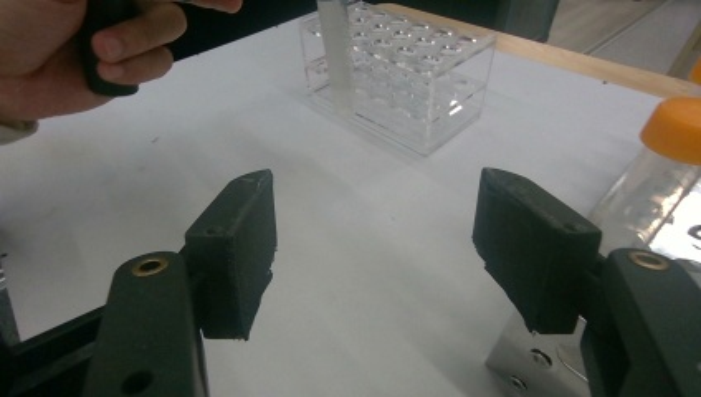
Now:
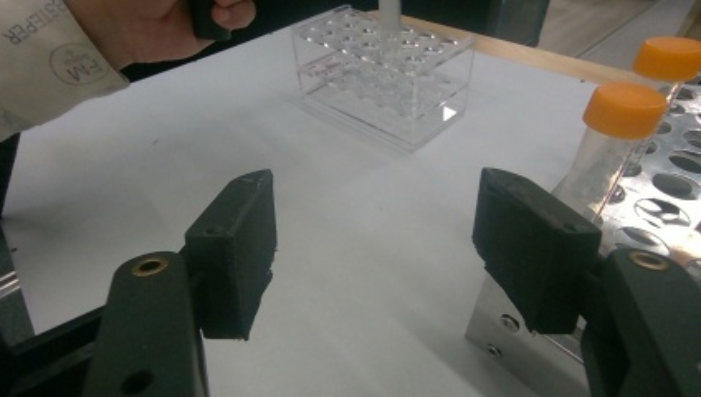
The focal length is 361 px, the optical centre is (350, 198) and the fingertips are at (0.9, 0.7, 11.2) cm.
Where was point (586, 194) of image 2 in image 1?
[631, 218]
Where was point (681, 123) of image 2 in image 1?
out of view
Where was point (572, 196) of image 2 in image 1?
[614, 219]
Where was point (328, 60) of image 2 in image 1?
[337, 56]
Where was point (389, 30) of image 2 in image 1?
[402, 26]
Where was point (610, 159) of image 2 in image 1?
[666, 182]
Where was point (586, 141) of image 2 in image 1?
[640, 161]
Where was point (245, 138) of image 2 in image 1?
[248, 137]
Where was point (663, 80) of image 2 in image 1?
out of view
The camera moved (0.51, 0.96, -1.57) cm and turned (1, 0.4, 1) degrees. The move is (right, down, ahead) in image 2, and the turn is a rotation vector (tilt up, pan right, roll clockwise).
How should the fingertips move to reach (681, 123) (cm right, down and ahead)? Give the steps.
Match in image 1: out of view, so can't triangulate
Estimated depth ≈ 19.5 cm
Right of the camera ≈ 18.1 cm
Down from the camera ≈ -4.1 cm
Offset = (right, down, depth) - fingertips = (18.1, -4.1, 19.5) - (0.9, 0.7, 11.2) = (17.2, -4.8, 8.3) cm
Would closing now pinch that exact spot? no
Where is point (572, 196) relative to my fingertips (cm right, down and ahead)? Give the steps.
Match in image 1: (614, 219)
Lens distortion: small
Corrected for the turn = (614, 219) rotated by (-1, -0.4, -1) degrees = (611, 221)
Shift in x = 611 - 572 = 39 px
Pixels from centre = 611 - 350 = 261 px
Depth = (focal length · move right - pixels from centre · move ahead) / shift = (361 · 0.51 - 261 · (-1.57)) / 39 = (184.11 - (-409.77)) / 39 = 593.88 / 39 = 15.2 cm
Right of the camera = (x - centre x) · depth / focal length = (572 - 350) · 15.2 / 361 = 9.3 cm
Down from the camera = (y - centre y) · depth / focal length = (196 - 198) · 15.2 / 361 = -0.1 cm
Offset = (right, down, depth) - fingertips = (9.3, -0.1, 15.2) - (0.9, 0.7, 11.2) = (8.4, -0.8, 4.0) cm
Would closing now pinch that exact spot? no
